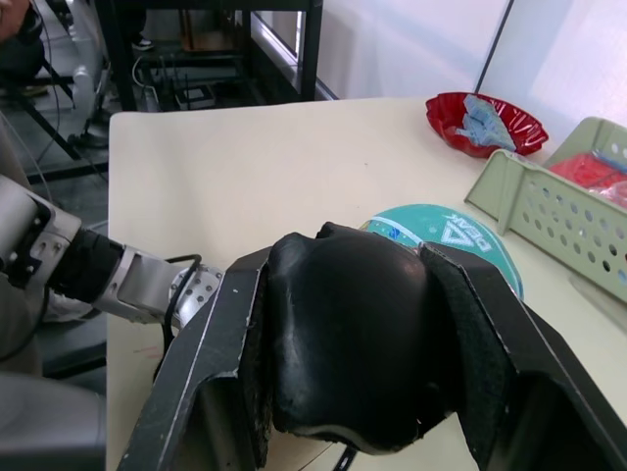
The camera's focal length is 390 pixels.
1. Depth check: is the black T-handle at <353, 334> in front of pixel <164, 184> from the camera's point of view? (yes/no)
yes
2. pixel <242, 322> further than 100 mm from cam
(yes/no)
no
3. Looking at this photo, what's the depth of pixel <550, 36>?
772 mm
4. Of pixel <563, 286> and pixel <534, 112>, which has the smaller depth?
pixel <563, 286>
